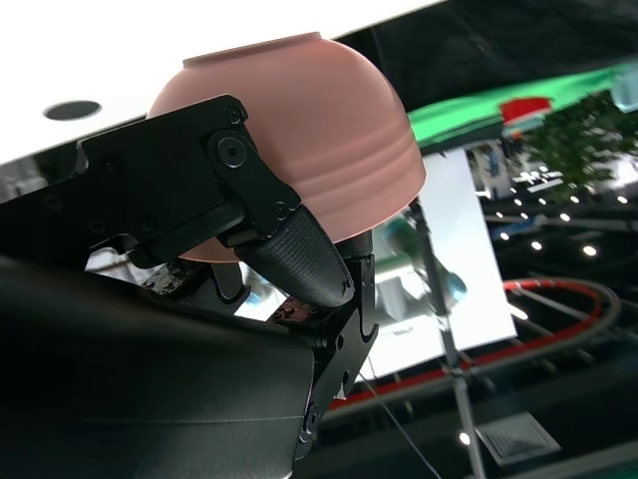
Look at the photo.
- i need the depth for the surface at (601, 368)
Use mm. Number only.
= 3369
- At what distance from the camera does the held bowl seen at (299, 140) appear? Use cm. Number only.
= 12.8
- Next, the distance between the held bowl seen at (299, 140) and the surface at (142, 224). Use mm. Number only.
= 66
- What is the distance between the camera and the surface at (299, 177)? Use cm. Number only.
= 12.7
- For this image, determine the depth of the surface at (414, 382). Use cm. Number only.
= 364.5
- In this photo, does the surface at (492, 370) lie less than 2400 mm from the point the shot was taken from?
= No.
